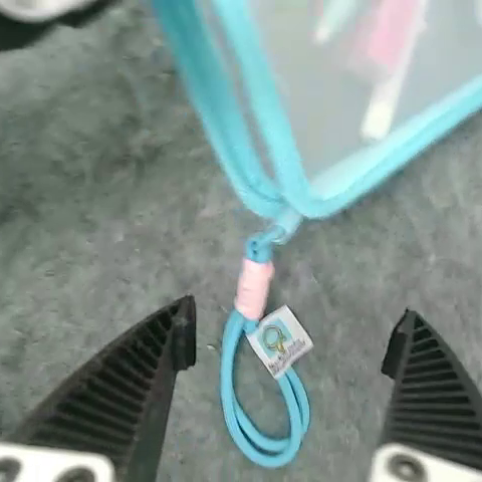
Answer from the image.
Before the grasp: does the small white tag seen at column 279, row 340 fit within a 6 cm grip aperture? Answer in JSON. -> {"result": true}
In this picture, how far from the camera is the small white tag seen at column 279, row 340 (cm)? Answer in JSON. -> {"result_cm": 24.3}
